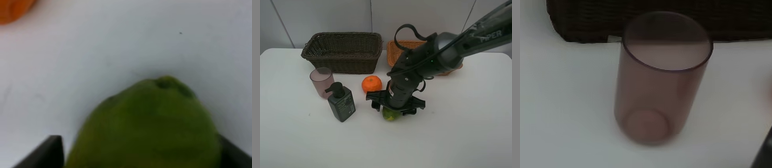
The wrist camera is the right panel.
> Camera distance of the cup near (661, 79)?
15.2 inches
> How long does the cup near (661, 79) measure from end to end?
4.4 inches
> What's the grasp width for the cup near (661, 79)?
2.5 inches
